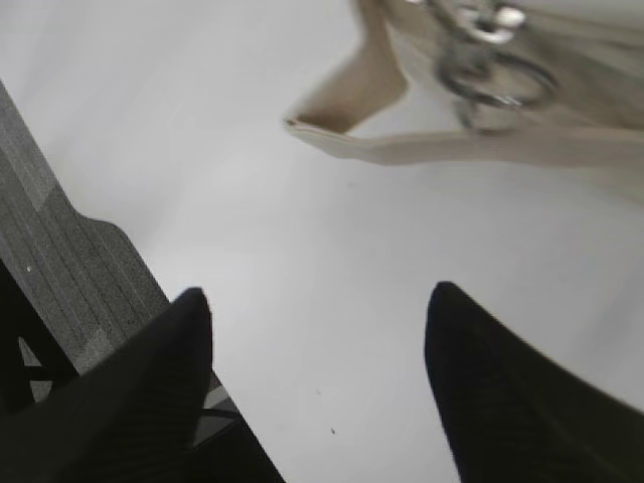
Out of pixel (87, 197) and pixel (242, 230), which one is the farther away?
pixel (87, 197)
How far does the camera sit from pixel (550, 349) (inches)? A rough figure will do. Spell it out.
seven inches
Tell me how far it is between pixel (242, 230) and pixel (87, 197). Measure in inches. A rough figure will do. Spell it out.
six inches
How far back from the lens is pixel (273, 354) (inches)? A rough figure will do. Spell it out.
ten inches
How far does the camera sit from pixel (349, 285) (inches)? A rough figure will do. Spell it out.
nine inches
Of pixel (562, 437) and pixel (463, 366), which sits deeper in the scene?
pixel (463, 366)
